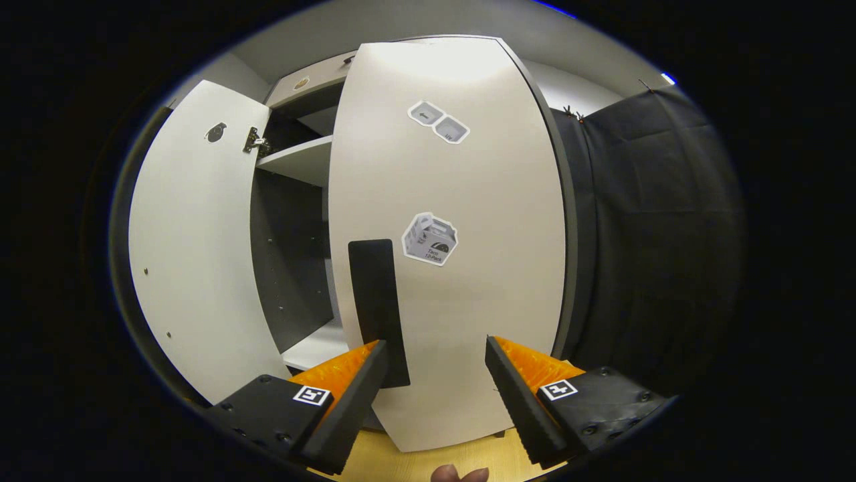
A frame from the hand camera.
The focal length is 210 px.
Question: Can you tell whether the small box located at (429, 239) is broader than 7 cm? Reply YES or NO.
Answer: NO

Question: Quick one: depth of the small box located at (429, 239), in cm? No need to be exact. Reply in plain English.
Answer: 22 cm from the camera.

